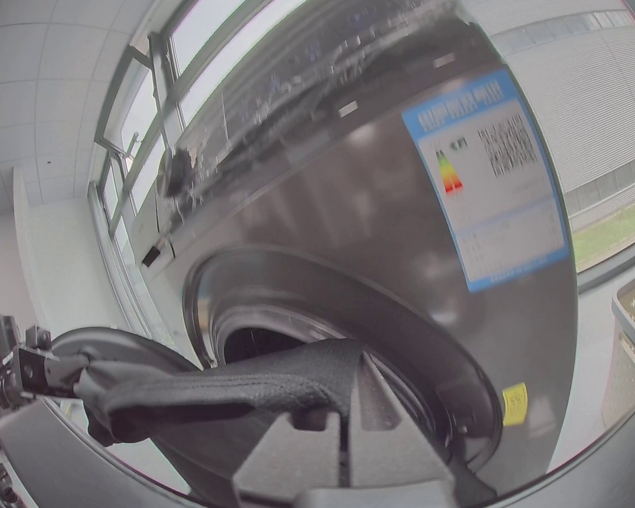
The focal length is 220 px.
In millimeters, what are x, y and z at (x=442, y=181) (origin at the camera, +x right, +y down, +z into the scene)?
(67, -38, 101)

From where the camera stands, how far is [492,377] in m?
0.119

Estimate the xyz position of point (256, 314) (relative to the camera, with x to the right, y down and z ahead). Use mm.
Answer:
(-65, 64, 226)

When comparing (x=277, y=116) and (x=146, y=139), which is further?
(x=146, y=139)

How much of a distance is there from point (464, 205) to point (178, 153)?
0.264 metres

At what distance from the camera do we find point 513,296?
99mm

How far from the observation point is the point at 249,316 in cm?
23.2

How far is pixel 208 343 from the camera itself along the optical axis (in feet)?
1.092

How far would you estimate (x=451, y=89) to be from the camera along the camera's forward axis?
3.21 inches

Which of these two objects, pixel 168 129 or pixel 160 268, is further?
pixel 168 129

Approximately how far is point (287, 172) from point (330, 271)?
77mm

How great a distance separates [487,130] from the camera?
0.081 m

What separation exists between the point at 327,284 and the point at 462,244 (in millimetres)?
99

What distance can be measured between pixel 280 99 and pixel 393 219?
107mm

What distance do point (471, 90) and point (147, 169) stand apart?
2497 millimetres

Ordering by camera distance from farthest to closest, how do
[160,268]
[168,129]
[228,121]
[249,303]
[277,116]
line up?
1. [168,129]
2. [160,268]
3. [249,303]
4. [228,121]
5. [277,116]

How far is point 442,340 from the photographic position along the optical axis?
0.134m

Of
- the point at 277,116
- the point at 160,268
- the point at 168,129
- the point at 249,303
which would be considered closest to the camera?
the point at 277,116

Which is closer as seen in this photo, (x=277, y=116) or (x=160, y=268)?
(x=277, y=116)

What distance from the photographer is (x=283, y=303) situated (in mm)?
204

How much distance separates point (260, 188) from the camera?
0.528 ft

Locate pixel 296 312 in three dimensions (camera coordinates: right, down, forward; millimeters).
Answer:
(-20, 54, 198)

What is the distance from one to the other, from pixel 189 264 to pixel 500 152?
1.053 feet
